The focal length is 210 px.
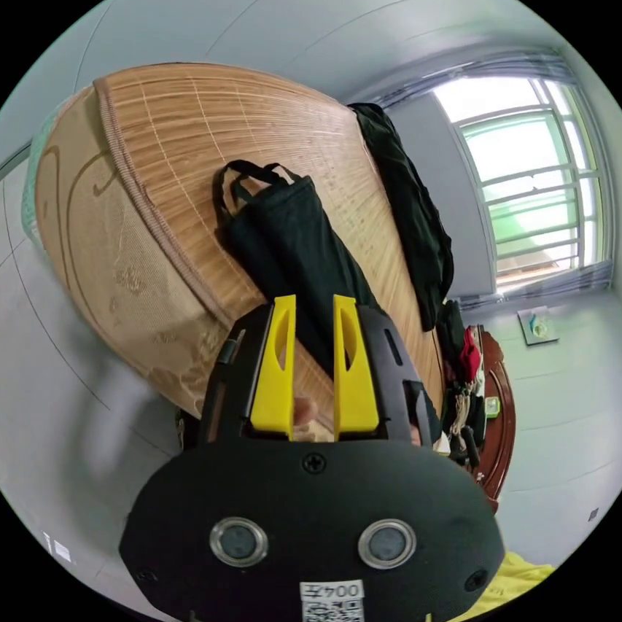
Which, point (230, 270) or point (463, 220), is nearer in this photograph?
point (230, 270)

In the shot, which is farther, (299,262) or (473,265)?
(473,265)

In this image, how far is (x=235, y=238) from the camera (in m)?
0.227

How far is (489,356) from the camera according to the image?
2.091 m

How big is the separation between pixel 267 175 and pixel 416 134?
2.665 m

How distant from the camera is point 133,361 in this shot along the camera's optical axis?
0.228 meters

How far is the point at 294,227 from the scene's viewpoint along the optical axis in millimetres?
268

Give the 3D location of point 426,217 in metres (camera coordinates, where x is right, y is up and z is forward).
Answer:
(0.598, 0.478, 0.897)

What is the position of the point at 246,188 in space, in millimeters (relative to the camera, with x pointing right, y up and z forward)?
(-95, 179, 261)

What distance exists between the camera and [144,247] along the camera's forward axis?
0.548 feet

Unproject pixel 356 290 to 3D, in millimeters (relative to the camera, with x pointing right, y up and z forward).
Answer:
(87, 38, 380)

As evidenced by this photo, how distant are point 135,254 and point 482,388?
2311mm

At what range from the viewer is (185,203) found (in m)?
0.191

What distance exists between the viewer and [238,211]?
249 mm

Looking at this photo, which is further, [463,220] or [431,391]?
[463,220]

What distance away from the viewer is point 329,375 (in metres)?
0.350

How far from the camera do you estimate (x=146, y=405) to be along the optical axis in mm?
586

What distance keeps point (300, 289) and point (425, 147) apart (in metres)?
2.744

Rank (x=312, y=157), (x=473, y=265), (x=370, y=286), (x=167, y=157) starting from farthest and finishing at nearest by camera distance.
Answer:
1. (x=473, y=265)
2. (x=370, y=286)
3. (x=312, y=157)
4. (x=167, y=157)

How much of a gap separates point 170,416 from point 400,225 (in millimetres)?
1305

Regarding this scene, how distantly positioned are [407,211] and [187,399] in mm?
1056

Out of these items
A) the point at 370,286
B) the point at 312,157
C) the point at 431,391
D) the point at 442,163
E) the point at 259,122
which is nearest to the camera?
the point at 259,122

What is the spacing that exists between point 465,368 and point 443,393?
0.293 meters
